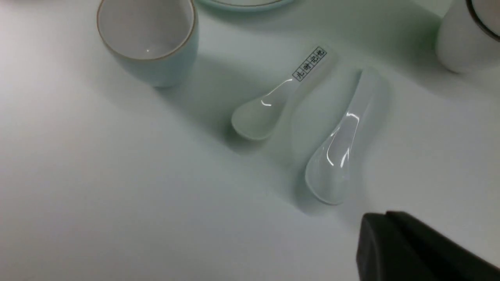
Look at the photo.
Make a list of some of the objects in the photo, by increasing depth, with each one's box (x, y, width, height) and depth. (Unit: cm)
white mug: [436, 0, 64, 73], 28.8 cm
white ceramic spoon: [305, 68, 80, 137], 31.6 cm
white ceramic spoon: [231, 44, 106, 96], 31.8 cm
light blue cup: [97, 0, 102, 87], 34.2 cm

